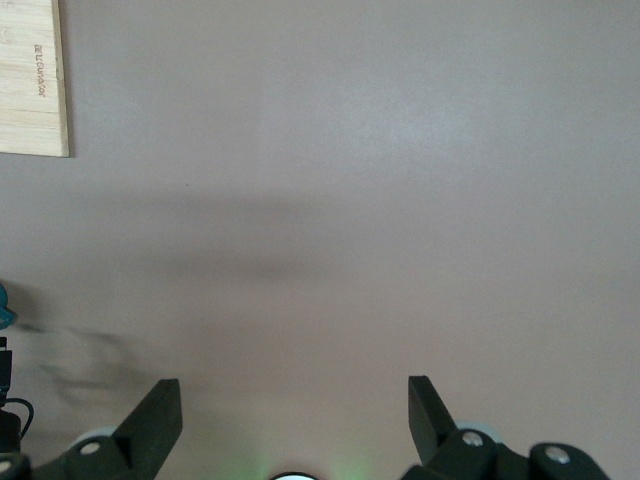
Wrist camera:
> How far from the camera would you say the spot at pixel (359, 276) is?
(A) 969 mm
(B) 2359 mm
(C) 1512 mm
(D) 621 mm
(D) 621 mm
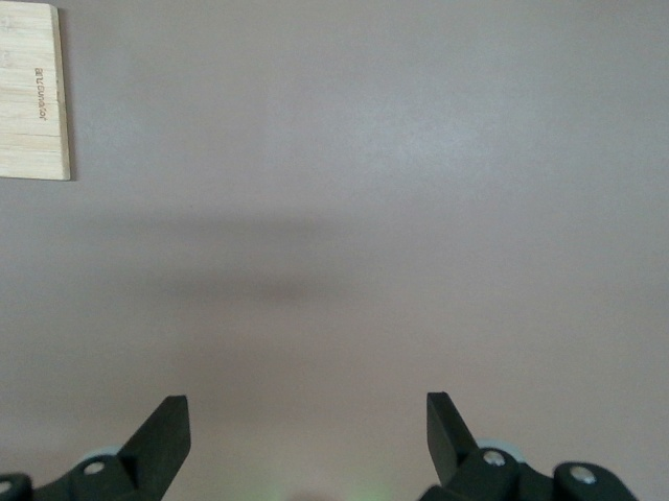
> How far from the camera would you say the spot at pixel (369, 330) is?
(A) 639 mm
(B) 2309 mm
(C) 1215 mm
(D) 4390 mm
(A) 639 mm
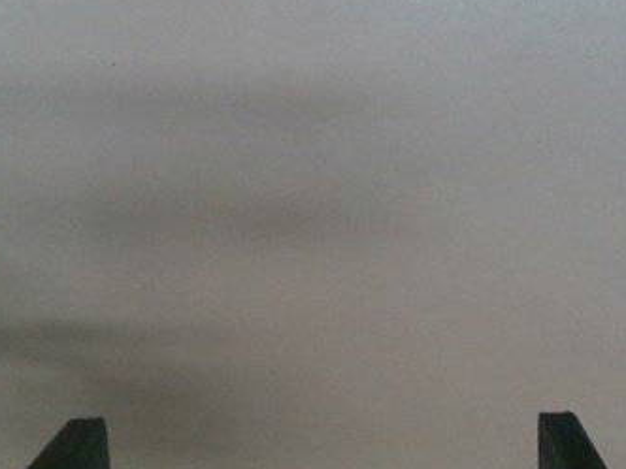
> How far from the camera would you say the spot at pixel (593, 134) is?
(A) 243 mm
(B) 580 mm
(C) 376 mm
(B) 580 mm
